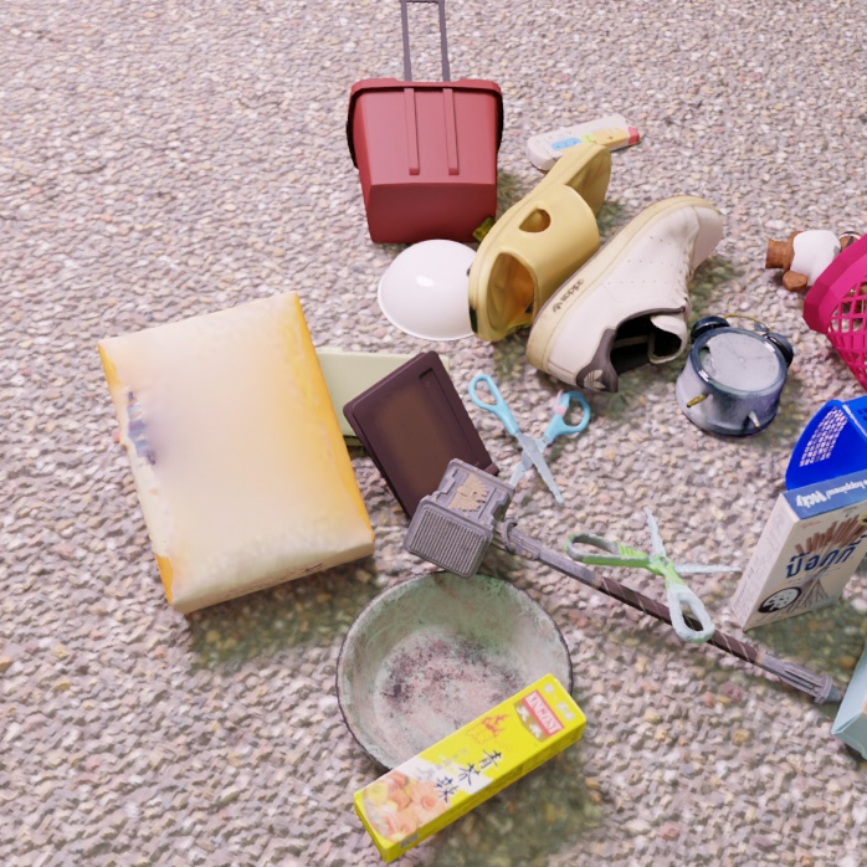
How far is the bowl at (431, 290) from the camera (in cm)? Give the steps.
Edges: (431, 239), (431, 340)
Physical size parallel to the image plane: about 8.9 cm
Size in pixels = 340 - 239 = 101 px
Focal length: about 1140 px
Distance = focal length * physical size / size in pixels = 1140 * 8.9 / 101 = 100.5 cm
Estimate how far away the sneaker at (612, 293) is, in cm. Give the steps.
Edges: (550, 375), (723, 216)
Physical size parallel to the image plane: about 20.2 cm
Size in pixels = sqrt((723 - 550)^2 + (375 - 216)^2) = 235 px
Distance = focal length * physical size / size in pixels = 1140 * 20.2 / 235 = 98.0 cm
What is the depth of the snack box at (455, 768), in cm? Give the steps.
Edges: (367, 831), (572, 698)
Physical size parallel to the image plane: about 15.1 cm
Size in pixels = sqrt((572 - 367)^2 + (831 - 698)^2) = 244 px
Distance = focal length * physical size / size in pixels = 1140 * 15.1 / 244 = 70.5 cm
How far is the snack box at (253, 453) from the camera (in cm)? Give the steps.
Edges: (198, 316), (276, 586)
Physical size parallel to the image plane: about 19.8 cm
Size in pixels = sqrt((276 - 198)^2 + (586 - 316)^2) = 281 px
Distance = focal length * physical size / size in pixels = 1140 * 19.8 / 281 = 80.3 cm
